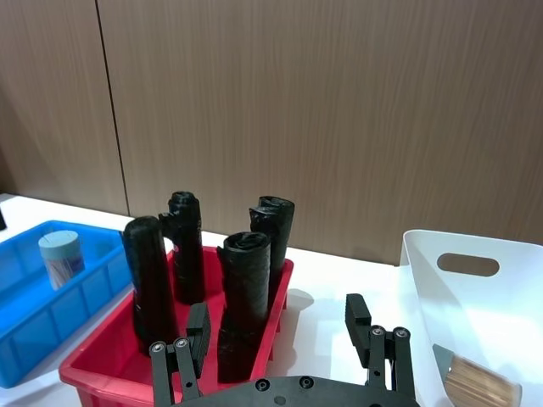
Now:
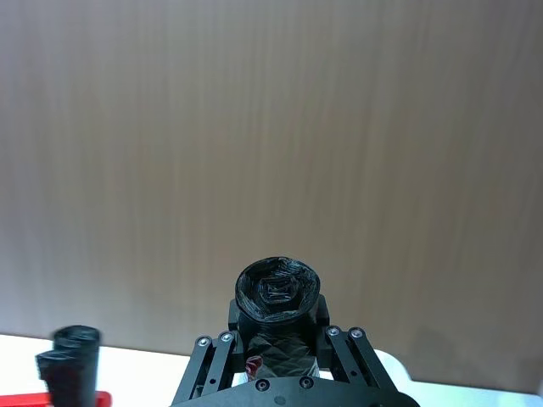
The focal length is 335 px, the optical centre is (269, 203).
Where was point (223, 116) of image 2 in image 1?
[394, 28]
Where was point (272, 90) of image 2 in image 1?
out of view
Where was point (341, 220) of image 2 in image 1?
[503, 125]
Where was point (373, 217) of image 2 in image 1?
[540, 121]
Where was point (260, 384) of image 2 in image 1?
on the gripper
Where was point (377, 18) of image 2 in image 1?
out of view
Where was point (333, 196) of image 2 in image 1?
[497, 101]
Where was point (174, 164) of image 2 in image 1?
[343, 77]
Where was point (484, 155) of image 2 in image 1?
out of view
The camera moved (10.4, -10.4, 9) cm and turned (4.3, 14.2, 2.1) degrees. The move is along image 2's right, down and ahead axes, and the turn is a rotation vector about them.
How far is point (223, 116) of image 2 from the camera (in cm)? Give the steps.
Same point in image 1: (394, 28)
Lens distortion: small
Corrected for the turn = (394, 28) rotated by (-4.3, -14.2, -2.1) degrees = (298, 65)
Parallax in x = 298 − 223 = 75 px
Pixels from centre = 298 − 269 = 29 px
Depth = (focal length × move right − pixels from centre × move ahead) / parallax = (335 × 10.4 − 29 × 9) / 75 = (3484 − 261) / 75 = 3223 / 75 = 43.0 cm
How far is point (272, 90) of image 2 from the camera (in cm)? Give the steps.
Same point in image 1: out of view, so can't triangulate
Depth by eye ≈ 40.7 cm
